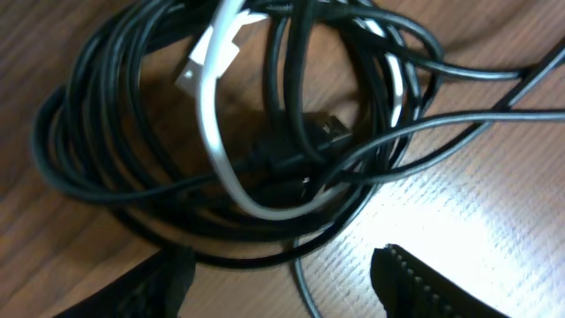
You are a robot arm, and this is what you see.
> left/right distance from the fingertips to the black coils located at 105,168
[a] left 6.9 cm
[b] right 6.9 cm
[a] left 6.9 cm
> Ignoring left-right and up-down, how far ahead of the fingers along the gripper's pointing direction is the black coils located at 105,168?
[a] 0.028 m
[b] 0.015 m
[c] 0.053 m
[a] 0.028 m
